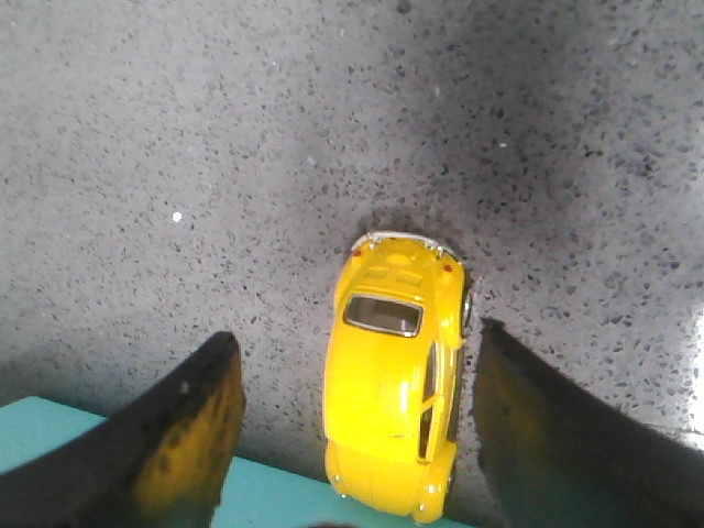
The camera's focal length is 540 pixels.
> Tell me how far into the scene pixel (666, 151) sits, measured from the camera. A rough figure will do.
Roughly 151 mm
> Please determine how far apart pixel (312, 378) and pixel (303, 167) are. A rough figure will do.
Roughly 85 mm
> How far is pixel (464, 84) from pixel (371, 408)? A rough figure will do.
Roughly 104 mm
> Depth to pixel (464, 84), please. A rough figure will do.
Roughly 171 mm
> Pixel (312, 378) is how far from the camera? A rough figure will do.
Roughly 219 mm
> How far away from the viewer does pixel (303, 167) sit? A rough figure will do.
Roughly 201 mm
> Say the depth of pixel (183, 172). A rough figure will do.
Roughly 225 mm
